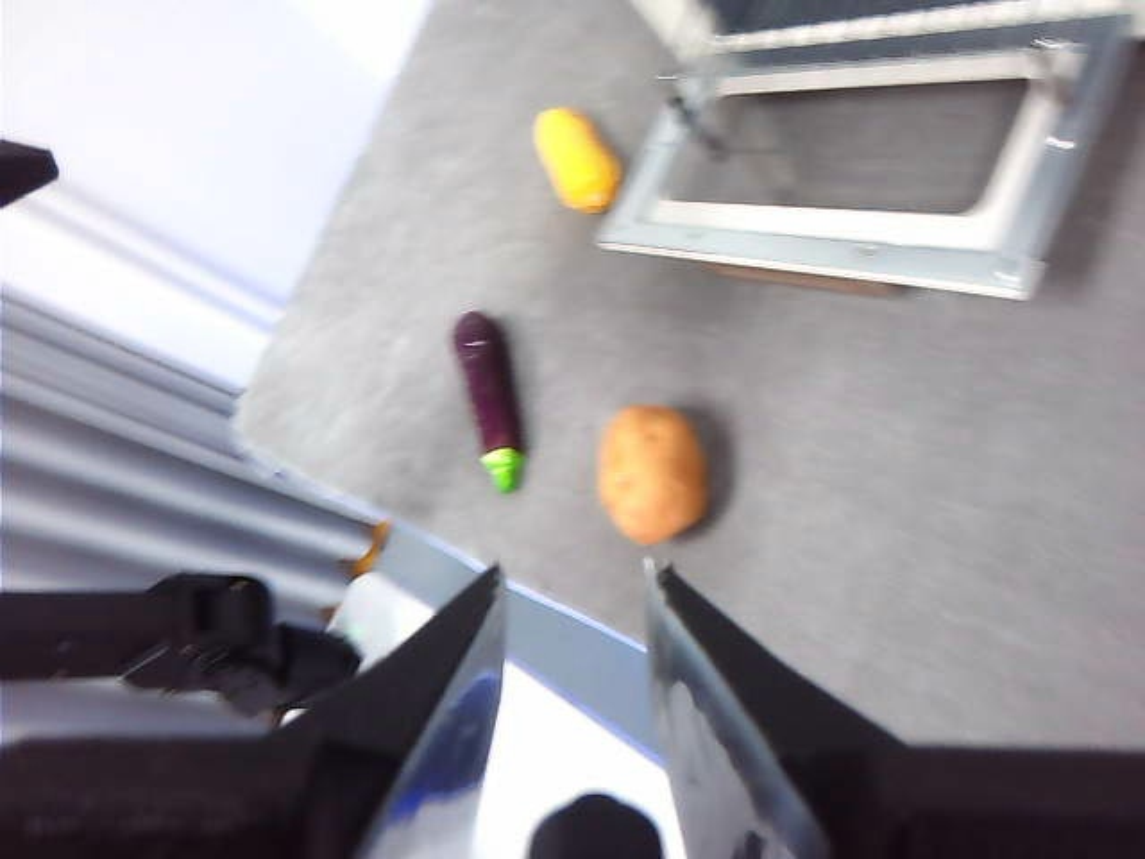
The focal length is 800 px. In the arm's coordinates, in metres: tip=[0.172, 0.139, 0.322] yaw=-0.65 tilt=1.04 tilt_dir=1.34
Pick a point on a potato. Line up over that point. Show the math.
Potato: pixel (650, 469)
Going straight down, the gripper lands at: (994, 790)
Error right in the image ≈ -0.135 m
Error up in the image ≈ 0.175 m
Image right, in the arm's axes = (cos(yaw), sin(yaw)) = (cos(-0.65), sin(-0.65)) = (0.796, -0.605)
Image up, in the arm's axes = (-sin(yaw), cos(yaw)) = (0.605, 0.796)
Move = error right * image right + error up * image up = -0.135 * (0.796, -0.605) + 0.175 * (0.605, 0.796) = (-0.002, 0.221) m
Goal = tip + move = (0.172, 0.139) + (-0.002, 0.221) = (0.170, 0.360) m
Distance to move = sqrt((-0.002)^2 + 0.221^2) = 0.221 m
Already lined up (within 0.02 m)? 0.221 >= 0.02, so no
